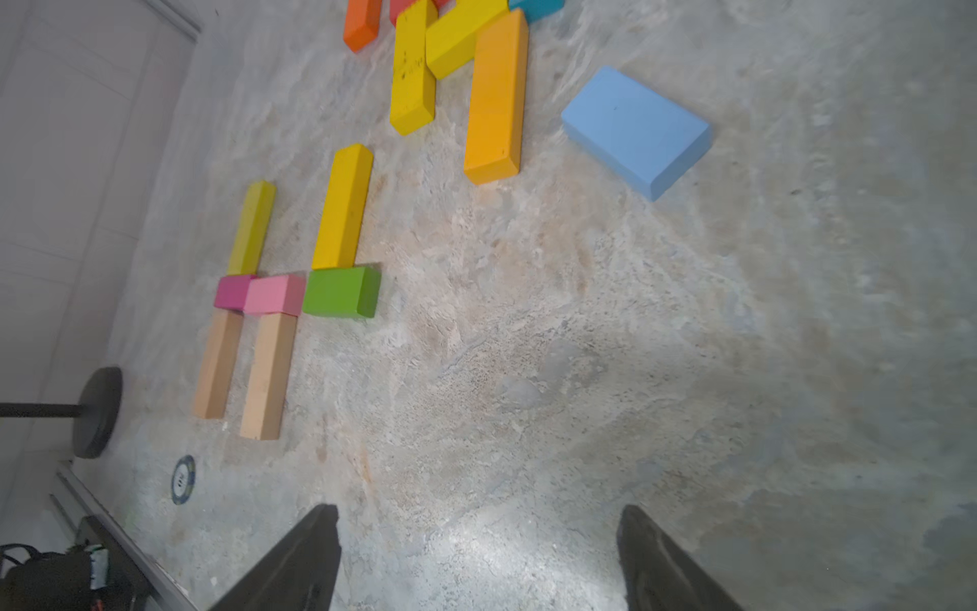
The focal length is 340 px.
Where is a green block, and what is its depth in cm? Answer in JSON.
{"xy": [341, 291], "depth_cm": 23.0}
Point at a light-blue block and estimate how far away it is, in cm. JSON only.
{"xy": [636, 130], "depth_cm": 14.5}
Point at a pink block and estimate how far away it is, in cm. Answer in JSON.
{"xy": [276, 294], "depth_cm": 27.3}
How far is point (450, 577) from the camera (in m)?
0.166
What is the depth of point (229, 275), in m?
0.327
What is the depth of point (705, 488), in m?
0.123
